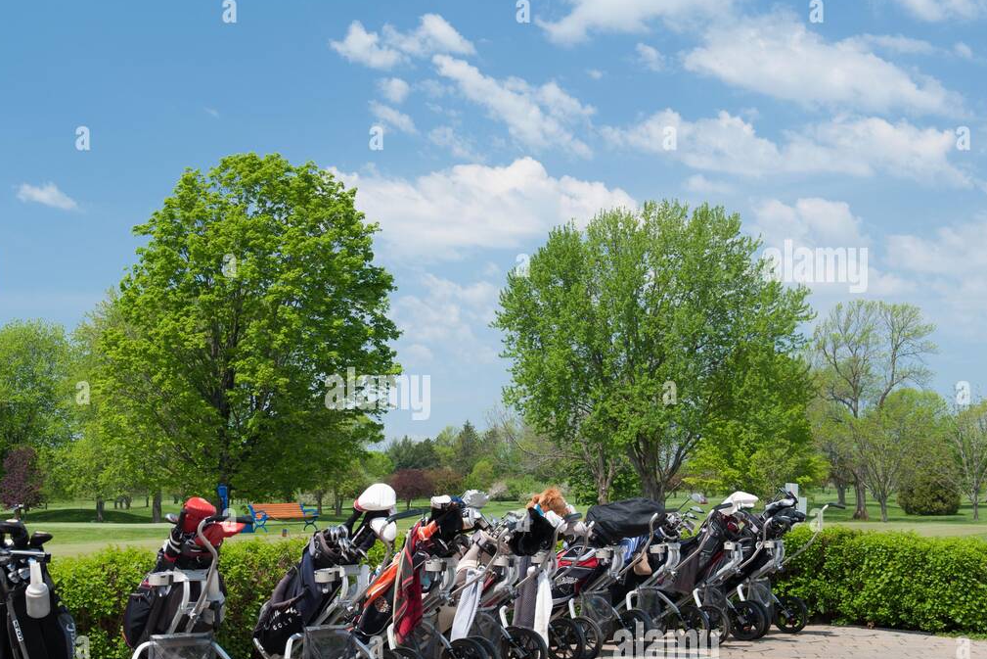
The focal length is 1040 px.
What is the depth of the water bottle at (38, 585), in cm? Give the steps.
Edges: (35, 560), (39, 619)
Actual size ≈ 37.9 cm
Size in the image = sqrt((39 - 35)^2 + (619 - 560)^2) = 59 px
Depth = focal length * actual size / size in the image = 1040 * 37.9 / 59 = 668.1 cm
